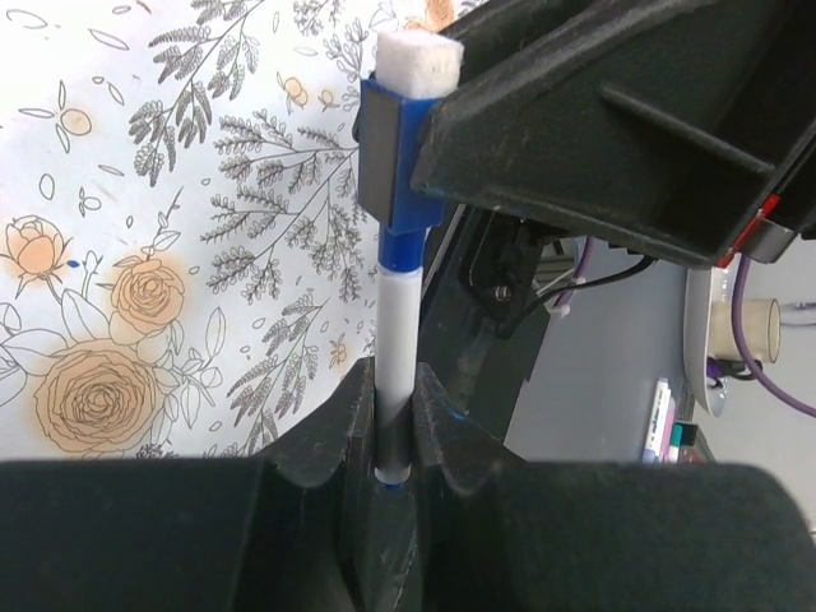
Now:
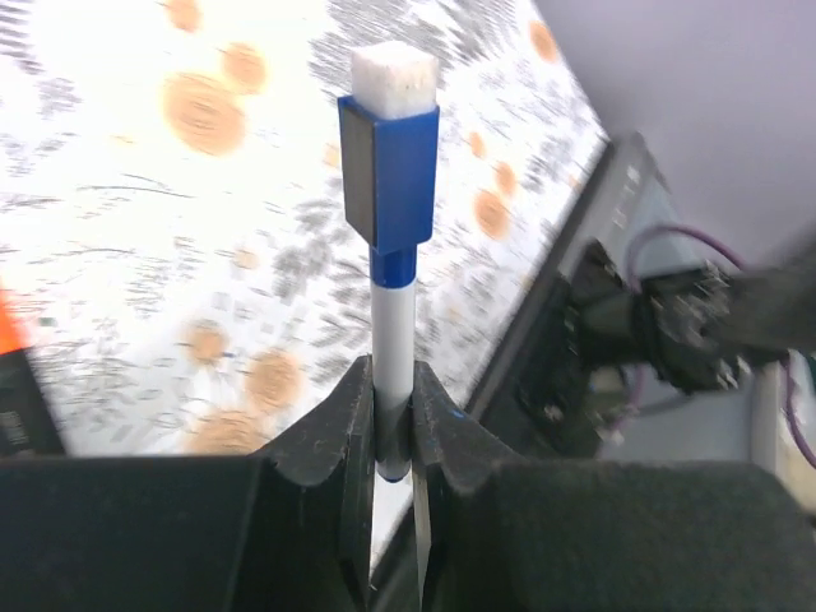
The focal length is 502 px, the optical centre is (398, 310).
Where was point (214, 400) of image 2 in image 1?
[62, 329]
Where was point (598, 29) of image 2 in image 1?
out of view
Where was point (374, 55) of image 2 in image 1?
moved
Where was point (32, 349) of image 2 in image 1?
out of view
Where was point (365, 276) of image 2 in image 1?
[264, 141]
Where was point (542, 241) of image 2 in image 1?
hidden
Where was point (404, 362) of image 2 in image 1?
moved
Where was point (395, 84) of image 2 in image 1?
moved
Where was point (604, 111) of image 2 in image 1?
out of view
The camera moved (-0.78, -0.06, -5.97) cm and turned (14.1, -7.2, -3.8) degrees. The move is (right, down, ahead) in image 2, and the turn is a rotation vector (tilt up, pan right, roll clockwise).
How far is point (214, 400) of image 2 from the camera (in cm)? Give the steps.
In image 1: (62, 329)
Lens distortion: small
With the camera's turn undone = (62, 329) rotated by (-14.1, 7.2, 3.8) degrees = (133, 431)
Shift in x = 133 − 214 = -81 px
Pixels from centre = 133 − 398 = -265 px
Depth = (focal length × move right − pixels from centre × move ahead) ÷ shift = (502 × (-0.78) − (-265) × (-5.97)) ÷ (-81) = (-391.56 − 1582.05) ÷ (-81) = -1973.61 ÷ (-81) = 24.4 cm
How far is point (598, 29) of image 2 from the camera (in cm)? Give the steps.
In image 1: out of view, so can't triangulate
Depth ≈ 51.3 cm
